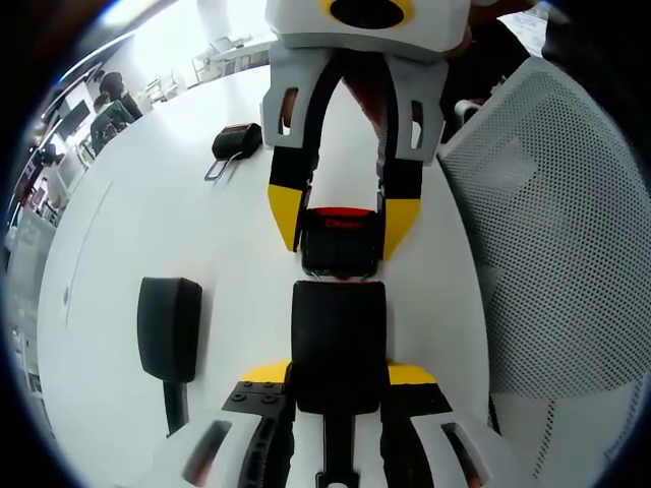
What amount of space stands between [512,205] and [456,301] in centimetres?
9.9

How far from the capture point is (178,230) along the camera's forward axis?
0.16 m

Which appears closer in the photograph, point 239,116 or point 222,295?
point 222,295

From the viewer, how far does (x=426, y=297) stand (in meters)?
0.14

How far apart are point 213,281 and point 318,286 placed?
88mm

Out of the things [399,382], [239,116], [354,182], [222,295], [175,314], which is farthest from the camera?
[239,116]

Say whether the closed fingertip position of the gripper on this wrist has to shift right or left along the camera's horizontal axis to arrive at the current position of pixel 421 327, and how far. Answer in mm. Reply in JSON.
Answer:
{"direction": "right", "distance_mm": 52}

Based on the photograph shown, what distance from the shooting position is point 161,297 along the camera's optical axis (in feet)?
0.35

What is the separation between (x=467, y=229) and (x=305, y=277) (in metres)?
0.16

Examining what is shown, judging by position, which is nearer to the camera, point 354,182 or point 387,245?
point 387,245

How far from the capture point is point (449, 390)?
10.9cm

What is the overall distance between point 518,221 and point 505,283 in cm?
5.3

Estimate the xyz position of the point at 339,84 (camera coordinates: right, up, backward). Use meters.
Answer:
(0.005, 0.294, -0.274)

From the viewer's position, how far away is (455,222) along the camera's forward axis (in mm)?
161

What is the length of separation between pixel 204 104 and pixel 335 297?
0.45 metres

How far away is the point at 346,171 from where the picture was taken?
181 millimetres

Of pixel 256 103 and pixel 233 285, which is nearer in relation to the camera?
pixel 233 285

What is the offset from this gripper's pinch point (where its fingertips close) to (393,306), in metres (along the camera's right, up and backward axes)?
(0.033, 0.028, -0.018)

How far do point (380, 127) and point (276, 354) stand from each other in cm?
15.5

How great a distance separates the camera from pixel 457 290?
0.451 ft

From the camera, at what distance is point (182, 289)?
113 millimetres

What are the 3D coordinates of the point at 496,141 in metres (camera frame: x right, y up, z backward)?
(0.152, 0.112, -0.138)

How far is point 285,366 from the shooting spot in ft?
0.31

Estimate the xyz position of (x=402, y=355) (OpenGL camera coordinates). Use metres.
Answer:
(0.041, -0.060, -0.121)

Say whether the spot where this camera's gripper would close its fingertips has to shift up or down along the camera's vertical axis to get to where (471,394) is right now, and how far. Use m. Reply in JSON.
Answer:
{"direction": "down", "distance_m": 0.036}

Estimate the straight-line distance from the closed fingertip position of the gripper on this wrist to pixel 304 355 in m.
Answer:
0.03

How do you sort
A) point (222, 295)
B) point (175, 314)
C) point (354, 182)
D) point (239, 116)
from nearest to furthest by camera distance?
point (175, 314) → point (222, 295) → point (354, 182) → point (239, 116)
